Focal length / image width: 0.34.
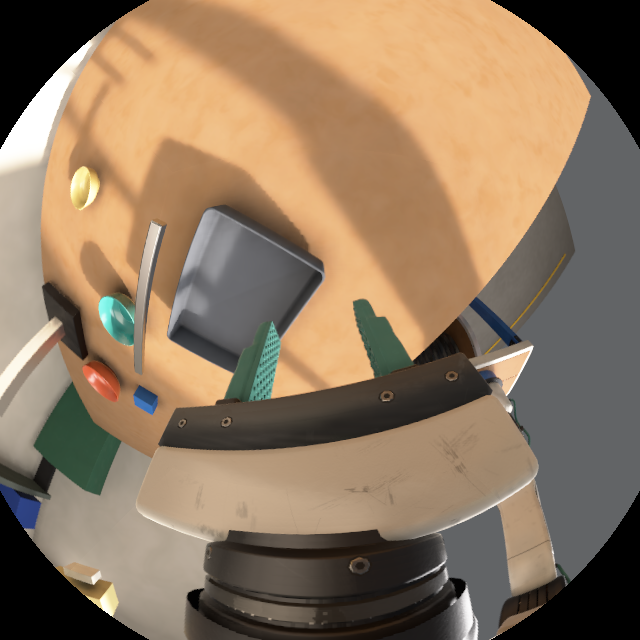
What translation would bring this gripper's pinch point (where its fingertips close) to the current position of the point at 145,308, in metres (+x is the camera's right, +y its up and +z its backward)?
(-0.165, 0.013, -0.011)

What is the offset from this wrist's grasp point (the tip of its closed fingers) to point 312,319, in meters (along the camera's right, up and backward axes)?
(-0.008, 0.003, -0.185)

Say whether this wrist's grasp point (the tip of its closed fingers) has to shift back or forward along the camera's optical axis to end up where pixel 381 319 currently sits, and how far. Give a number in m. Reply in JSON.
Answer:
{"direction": "back", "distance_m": 0.038}

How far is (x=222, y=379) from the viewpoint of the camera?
0.414m

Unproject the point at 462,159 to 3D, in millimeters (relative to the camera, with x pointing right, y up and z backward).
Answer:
(197, 222, -199)

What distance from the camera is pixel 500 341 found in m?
1.518

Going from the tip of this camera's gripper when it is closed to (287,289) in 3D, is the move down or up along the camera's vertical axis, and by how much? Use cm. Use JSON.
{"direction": "up", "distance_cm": 4.4}

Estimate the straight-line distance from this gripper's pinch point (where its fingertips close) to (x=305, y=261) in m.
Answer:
0.105

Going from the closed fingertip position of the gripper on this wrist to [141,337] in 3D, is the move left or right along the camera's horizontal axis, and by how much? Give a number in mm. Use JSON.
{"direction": "left", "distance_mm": 189}

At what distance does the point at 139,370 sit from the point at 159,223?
197 millimetres

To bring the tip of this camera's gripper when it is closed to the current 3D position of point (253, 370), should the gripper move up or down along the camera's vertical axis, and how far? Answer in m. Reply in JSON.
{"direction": "down", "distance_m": 0.023}

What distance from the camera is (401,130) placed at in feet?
0.613

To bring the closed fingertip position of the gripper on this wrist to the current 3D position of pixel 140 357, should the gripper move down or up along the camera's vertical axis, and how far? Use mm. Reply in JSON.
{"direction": "down", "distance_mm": 43}

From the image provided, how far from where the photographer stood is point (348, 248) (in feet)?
0.911

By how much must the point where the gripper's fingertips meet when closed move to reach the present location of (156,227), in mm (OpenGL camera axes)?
(-121, 72, 29)

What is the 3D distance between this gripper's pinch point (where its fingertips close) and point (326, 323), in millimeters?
190

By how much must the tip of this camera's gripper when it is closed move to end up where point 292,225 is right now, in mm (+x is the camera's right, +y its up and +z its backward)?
(-32, 122, -107)

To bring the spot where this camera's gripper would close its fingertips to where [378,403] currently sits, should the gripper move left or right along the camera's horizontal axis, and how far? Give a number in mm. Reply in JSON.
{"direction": "right", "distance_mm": 19}
